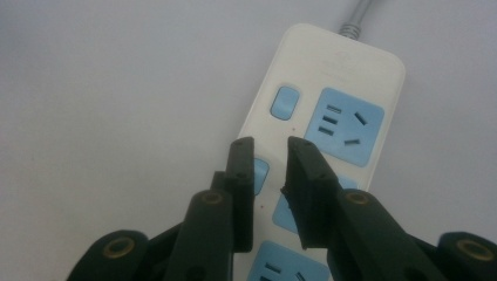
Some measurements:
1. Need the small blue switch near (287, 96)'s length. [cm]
1.8 cm
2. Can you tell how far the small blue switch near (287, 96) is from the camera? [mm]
137 mm
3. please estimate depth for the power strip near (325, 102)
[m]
0.135 m
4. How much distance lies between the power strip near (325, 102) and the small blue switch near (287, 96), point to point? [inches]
0.8 in
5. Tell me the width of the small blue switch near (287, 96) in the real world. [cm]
1.1 cm
